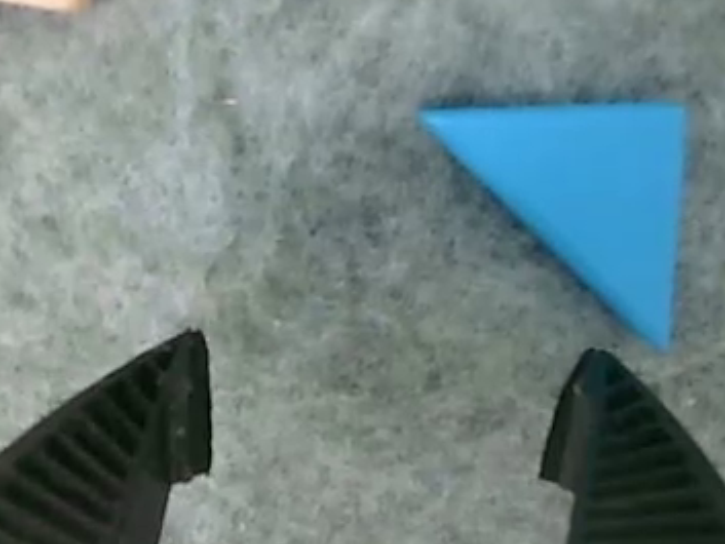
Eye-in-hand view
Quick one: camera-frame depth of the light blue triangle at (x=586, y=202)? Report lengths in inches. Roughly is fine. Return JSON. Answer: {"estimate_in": 5}
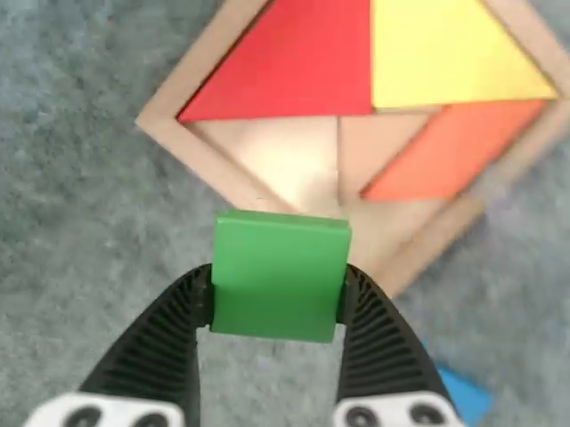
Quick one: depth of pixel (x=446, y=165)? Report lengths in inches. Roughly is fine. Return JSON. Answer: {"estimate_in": 6}
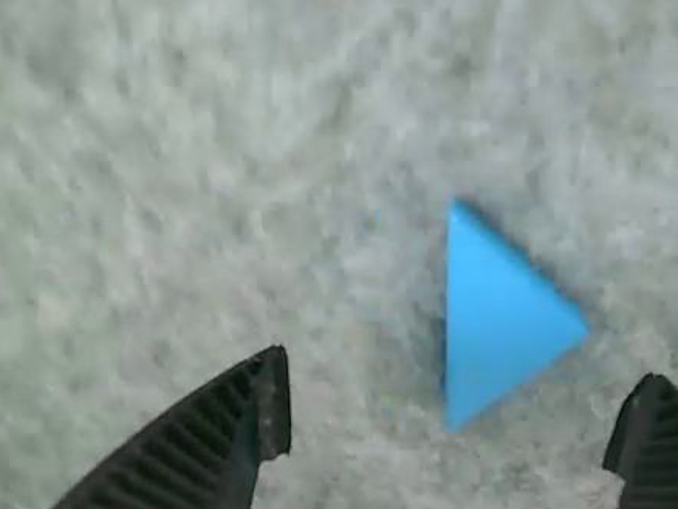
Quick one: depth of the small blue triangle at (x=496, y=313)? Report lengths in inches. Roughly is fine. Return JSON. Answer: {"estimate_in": 5}
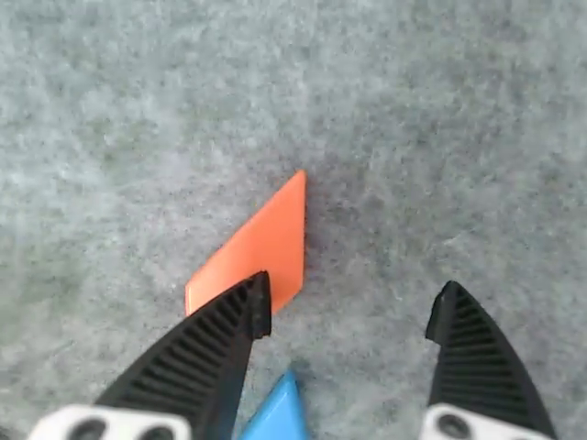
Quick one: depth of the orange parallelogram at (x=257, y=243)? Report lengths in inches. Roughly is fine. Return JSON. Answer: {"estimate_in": 5}
